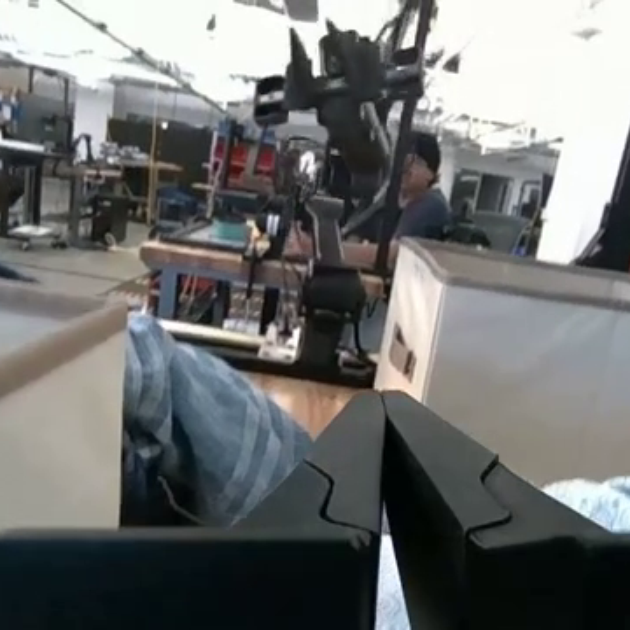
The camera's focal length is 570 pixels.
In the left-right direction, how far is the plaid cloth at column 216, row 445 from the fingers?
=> 8.5 cm left
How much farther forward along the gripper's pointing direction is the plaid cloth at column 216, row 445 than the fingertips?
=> 21.0 cm
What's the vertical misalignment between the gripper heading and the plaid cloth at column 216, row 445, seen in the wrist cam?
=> 13.9 cm down
